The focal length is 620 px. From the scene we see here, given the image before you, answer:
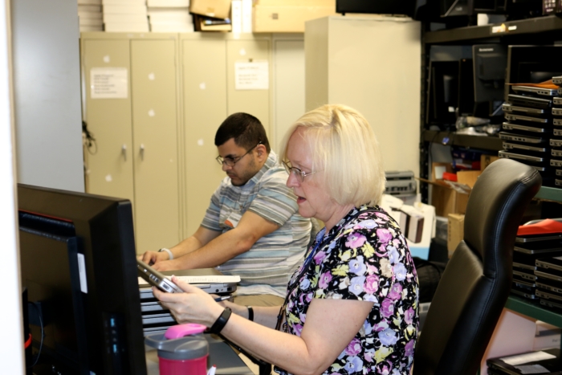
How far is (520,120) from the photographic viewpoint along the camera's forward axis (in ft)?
6.98

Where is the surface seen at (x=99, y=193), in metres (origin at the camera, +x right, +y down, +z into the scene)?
(-1.37, 0.04, 4.65)

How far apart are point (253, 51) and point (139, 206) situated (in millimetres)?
1486

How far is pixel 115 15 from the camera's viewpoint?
4566mm

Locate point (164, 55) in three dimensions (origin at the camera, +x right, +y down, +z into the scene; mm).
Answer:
(-874, -998, 4648)

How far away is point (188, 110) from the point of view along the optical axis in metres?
4.75

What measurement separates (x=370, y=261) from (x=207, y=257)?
1.14 metres

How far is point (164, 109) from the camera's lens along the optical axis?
15.5 ft

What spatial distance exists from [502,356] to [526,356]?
9 cm

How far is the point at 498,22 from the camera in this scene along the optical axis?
335 centimetres

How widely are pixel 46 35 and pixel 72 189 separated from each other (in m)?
0.49

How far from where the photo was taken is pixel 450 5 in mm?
3383

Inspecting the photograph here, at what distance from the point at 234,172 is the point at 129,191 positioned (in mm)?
2486

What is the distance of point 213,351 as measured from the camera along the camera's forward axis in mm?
1336

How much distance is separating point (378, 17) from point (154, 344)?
3.13 m

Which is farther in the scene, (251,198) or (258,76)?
(258,76)

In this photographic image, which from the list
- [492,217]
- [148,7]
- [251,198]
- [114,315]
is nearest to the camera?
[114,315]

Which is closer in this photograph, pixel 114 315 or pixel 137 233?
pixel 114 315

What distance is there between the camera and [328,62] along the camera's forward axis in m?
3.61

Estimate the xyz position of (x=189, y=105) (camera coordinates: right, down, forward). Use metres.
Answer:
(-0.71, -0.63, 4.75)

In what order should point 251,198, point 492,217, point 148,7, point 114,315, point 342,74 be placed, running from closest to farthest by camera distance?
point 114,315 < point 492,217 < point 251,198 < point 342,74 < point 148,7

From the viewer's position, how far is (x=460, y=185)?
10.9 ft

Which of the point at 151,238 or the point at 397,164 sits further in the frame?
the point at 151,238
